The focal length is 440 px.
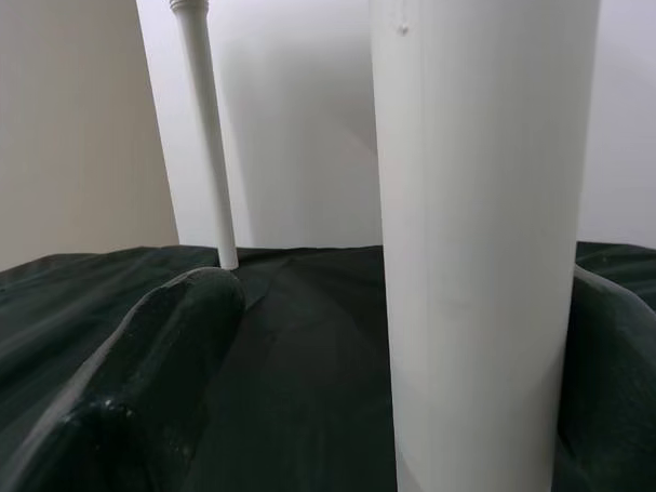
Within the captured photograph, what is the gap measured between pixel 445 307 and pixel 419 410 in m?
0.021

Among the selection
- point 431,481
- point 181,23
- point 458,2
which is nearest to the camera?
point 458,2

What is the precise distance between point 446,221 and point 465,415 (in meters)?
0.033

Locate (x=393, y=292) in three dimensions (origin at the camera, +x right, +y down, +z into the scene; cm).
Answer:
(1.1, 0.8, 7.6)

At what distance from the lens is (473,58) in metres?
0.057

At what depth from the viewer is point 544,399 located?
0.238 feet

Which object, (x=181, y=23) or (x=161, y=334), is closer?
(x=161, y=334)

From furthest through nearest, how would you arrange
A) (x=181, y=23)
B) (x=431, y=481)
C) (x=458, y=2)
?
(x=181, y=23)
(x=431, y=481)
(x=458, y=2)

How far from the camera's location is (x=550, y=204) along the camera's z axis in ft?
0.203

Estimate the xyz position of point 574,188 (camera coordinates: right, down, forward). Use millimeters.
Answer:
(37, -9, 64)

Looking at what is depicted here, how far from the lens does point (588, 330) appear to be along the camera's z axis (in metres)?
0.070

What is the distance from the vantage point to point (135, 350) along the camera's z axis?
6.4 centimetres

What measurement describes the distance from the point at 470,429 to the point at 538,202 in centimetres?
3.9

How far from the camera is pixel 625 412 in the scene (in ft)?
0.203

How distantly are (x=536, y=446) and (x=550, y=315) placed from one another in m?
0.025

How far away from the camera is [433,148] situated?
63 millimetres

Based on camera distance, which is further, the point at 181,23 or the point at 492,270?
the point at 181,23

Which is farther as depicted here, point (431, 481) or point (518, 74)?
point (431, 481)

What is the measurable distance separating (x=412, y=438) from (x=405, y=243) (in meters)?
0.037

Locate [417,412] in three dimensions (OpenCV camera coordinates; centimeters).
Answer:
(1.6, 3.0, 7.8)

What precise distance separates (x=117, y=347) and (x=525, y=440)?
0.221ft

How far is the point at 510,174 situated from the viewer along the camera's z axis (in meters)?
0.060

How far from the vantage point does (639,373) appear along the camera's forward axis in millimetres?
60
